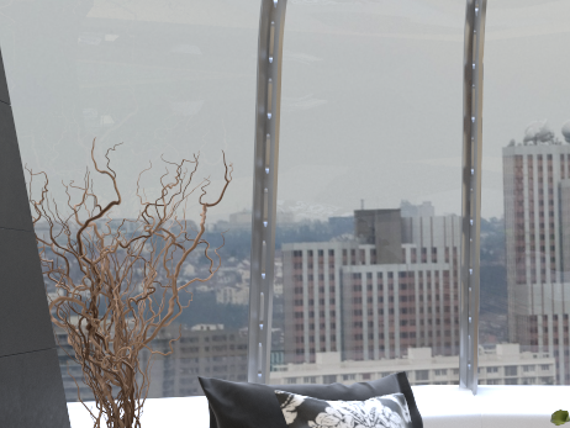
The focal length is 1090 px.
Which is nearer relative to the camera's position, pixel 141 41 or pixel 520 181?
pixel 141 41

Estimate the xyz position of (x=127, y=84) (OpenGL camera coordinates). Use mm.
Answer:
(-818, 677, -5842)

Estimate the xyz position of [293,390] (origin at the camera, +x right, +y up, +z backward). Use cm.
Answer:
(4, -76, -468)

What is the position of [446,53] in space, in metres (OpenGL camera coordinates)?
(0.90, 0.90, -6.12)

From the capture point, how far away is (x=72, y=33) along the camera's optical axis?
5.74 metres

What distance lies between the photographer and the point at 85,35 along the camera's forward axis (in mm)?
5749

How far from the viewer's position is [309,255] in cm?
624

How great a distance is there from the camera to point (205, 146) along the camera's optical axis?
236 inches

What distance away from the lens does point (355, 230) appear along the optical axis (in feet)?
20.5

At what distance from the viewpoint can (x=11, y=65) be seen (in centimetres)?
572

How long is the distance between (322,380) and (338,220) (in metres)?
0.97

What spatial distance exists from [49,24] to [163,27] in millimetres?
567

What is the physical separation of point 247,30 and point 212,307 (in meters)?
1.55

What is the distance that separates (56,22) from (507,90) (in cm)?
246

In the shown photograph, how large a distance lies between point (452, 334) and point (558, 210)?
100 centimetres

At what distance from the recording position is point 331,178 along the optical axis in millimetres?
6159

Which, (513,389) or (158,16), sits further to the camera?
(513,389)

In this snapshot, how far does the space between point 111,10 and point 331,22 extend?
115 centimetres

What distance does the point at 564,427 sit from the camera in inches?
232

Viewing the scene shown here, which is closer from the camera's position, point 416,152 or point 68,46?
point 68,46

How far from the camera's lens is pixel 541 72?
603cm
